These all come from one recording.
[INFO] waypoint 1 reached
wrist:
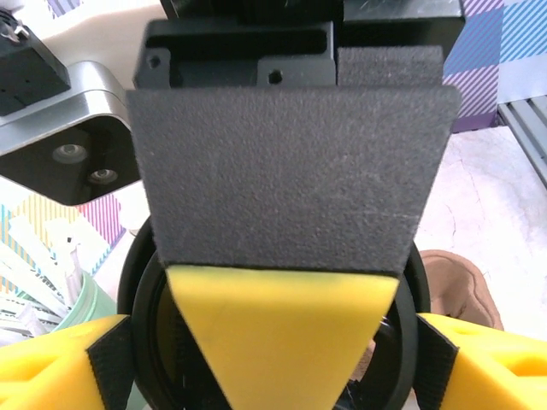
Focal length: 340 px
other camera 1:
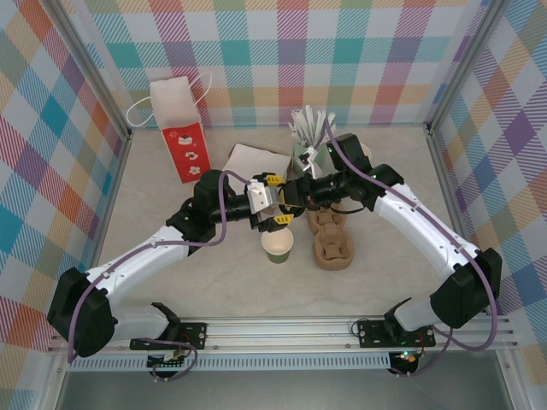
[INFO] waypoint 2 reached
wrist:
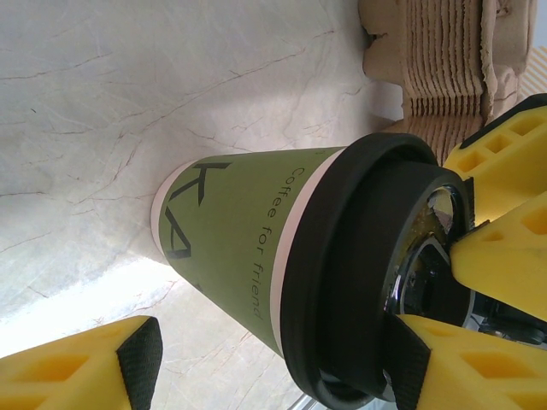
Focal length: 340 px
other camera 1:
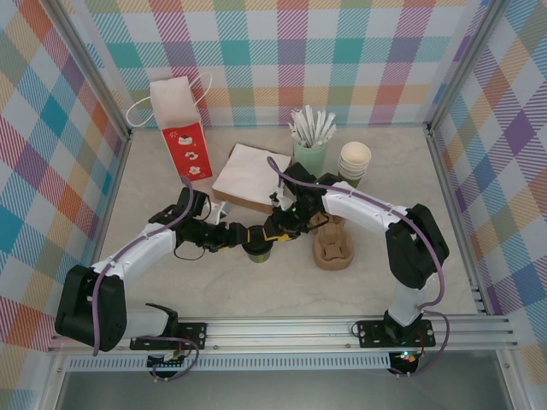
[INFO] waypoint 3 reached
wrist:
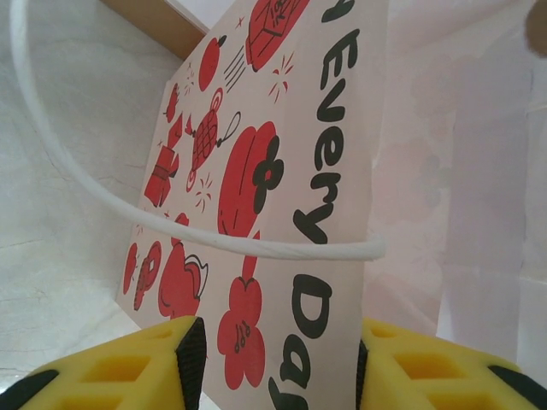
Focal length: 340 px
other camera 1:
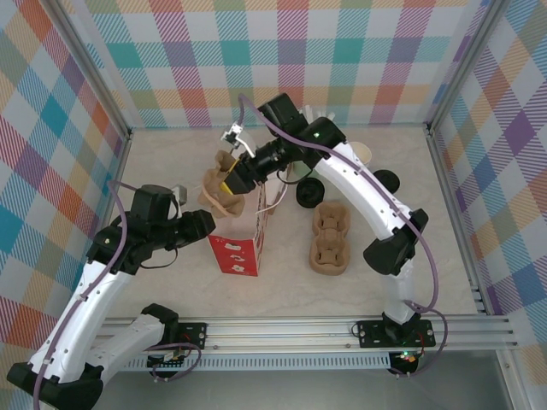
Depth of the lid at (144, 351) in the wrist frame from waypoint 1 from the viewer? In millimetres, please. ~89 mm
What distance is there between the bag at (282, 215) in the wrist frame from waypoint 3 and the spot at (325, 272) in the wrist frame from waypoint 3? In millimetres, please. ~27 mm
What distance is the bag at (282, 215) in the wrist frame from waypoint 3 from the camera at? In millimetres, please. ~103 mm
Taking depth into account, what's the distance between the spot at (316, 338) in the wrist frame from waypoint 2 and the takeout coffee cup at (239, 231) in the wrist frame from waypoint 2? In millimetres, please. ~38 mm
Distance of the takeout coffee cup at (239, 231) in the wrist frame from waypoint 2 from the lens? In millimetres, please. ~103 mm
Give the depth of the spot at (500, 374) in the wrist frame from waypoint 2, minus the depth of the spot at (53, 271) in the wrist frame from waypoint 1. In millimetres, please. -289 mm
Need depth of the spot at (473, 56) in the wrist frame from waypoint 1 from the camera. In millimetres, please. ~560 mm
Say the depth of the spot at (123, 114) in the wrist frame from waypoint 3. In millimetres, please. ~295 mm
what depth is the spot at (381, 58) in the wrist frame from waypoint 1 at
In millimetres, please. ~59 mm
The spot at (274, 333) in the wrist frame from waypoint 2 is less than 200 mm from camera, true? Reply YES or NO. YES
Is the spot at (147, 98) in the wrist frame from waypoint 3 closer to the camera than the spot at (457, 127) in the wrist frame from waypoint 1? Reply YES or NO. YES
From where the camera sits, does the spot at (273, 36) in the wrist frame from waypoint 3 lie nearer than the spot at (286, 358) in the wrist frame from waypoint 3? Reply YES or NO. NO
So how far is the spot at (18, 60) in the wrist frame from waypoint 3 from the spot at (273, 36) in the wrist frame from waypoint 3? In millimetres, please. ~235 mm
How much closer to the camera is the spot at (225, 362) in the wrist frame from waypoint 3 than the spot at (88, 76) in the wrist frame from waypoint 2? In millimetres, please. 25 mm
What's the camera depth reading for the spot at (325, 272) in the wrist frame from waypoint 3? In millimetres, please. ~82 mm
